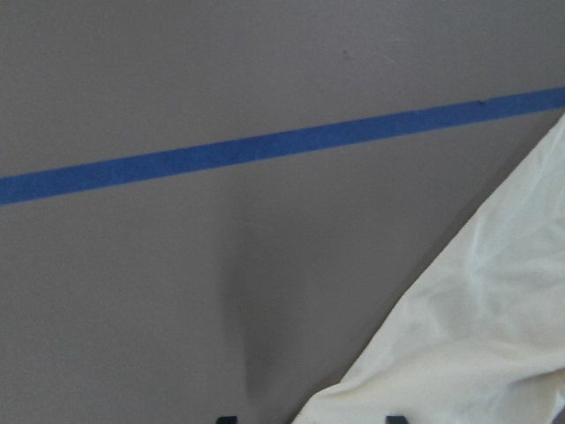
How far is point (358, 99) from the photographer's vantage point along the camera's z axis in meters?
0.178

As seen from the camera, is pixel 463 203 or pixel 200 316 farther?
pixel 463 203

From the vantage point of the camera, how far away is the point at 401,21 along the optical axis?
18.2cm

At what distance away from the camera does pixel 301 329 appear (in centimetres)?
17.4

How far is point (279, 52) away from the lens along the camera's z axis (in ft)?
0.562

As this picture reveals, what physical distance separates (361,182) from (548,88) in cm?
10.6

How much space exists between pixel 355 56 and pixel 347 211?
67mm

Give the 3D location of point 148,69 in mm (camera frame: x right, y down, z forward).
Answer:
(-53, -57, 162)

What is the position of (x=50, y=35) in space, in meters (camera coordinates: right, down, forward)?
(-0.088, -0.068, 0.155)

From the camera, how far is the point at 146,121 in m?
0.161

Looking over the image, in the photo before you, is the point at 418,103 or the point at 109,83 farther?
the point at 418,103

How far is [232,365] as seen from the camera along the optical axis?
0.169 metres

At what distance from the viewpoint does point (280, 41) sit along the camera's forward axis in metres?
0.171

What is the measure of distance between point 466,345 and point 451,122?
0.328ft

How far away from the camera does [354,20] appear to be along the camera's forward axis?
0.177m

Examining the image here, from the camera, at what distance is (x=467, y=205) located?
18.9 cm

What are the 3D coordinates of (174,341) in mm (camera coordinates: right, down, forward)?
(-43, 51, 164)

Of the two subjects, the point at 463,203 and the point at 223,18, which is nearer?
the point at 223,18

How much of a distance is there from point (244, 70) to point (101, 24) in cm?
5.7

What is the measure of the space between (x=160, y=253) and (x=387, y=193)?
99 mm

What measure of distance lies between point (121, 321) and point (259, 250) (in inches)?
2.39
